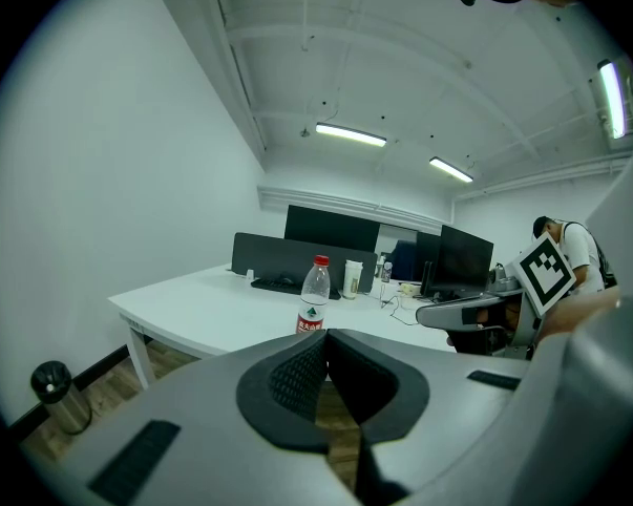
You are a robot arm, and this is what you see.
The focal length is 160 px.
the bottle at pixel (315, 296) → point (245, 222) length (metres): 2.88
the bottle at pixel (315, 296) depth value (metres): 0.34
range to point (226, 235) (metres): 2.19
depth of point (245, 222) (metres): 2.80
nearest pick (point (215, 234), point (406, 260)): point (406, 260)
